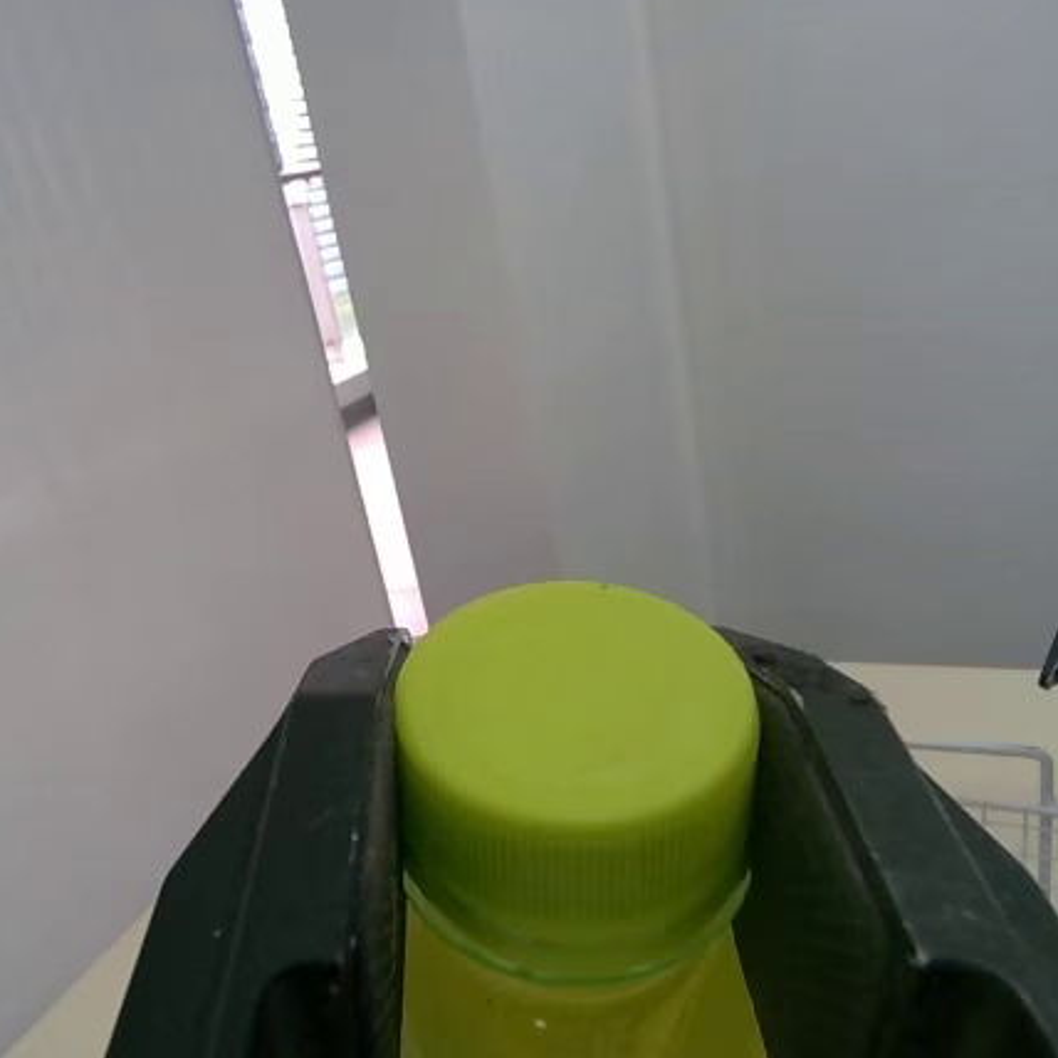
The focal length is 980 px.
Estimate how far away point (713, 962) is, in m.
0.085
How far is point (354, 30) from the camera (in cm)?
85.7
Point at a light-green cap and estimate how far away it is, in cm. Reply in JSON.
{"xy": [574, 718], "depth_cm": 7.9}
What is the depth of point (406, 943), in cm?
8.4
